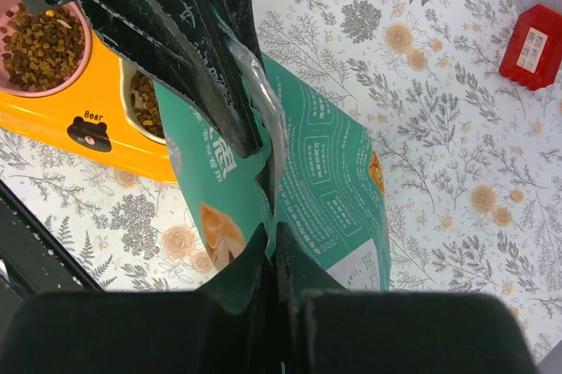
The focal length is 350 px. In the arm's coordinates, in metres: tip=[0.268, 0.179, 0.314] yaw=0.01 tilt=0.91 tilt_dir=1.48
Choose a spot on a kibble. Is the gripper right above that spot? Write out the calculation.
Kibble: pixel (42, 55)
Spot straight below the gripper: (246, 206)
Gap right in the image: about -0.236 m
Gap up in the image: about 0.176 m
Image right, in the arm's axes = (cos(yaw), sin(yaw)) = (cos(0.01), sin(0.01)) = (1.000, 0.010)
Image up, in the arm's axes = (-sin(yaw), cos(yaw)) = (-0.010, 1.000)
Move = gap right * image right + gap up * image up = -0.236 * (1.000, 0.010) + 0.176 * (-0.010, 1.000) = (-0.238, 0.174) m
Goal = tip + move = (0.268, 0.179) + (-0.238, 0.174) = (0.030, 0.353) m
Length of the move = sqrt((-0.238)^2 + 0.174^2) = 0.295 m
Lined up (within 0.02 m)? 0.295 >= 0.02, so no
